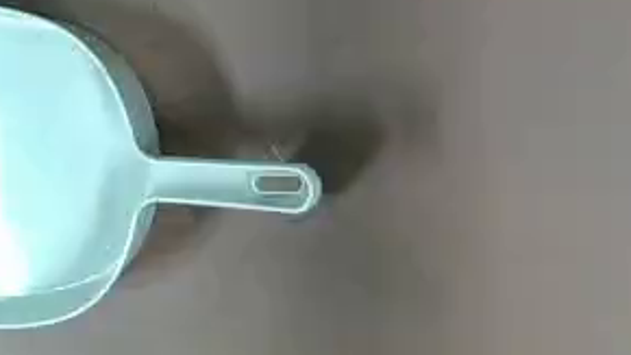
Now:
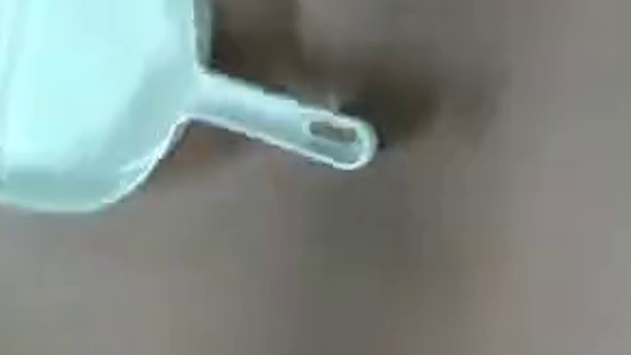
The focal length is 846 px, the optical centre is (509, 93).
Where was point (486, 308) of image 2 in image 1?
[478, 312]
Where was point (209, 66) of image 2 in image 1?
[155, 151]
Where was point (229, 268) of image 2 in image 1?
[228, 336]
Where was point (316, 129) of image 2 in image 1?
[263, 184]
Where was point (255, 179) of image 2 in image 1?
[230, 246]
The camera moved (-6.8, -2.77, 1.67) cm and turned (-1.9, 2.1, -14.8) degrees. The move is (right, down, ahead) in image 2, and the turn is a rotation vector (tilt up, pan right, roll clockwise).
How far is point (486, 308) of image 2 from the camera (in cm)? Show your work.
In image 1: (478, 312)
Lens distortion: small
Corrected for the turn = (478, 312) rotated by (1.9, -2.1, 14.8) degrees = (396, 264)
Shift in x = 396 − 486 = -90 px
Pixels from centre = 396 − 509 = -113 px
Depth = (focal length × move right − pixels from centre × move ahead) / shift = (846 × (-6.8) − (-113) × 1.67) / (-90) = (-5752.8 − (-188.71)) / (-90) = -5564.09 / (-90) = 61.8 cm
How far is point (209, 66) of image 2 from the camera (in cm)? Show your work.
In image 1: (155, 151)
Lens distortion: small
Corrected for the turn = (155, 151) rotated by (1.9, -2.1, 14.8) degrees = (119, 26)
Shift in x = 119 − 209 = -90 px
Pixels from centre = 119 − 509 = -390 px
Depth = (focal length × move right − pixels from centre × move ahead) / shift = (846 × (-6.8) − (-390) × 1.67) / (-90) = (-5752.8 − (-651.3)) / (-90) = -5101.5 / (-90) = 56.7 cm
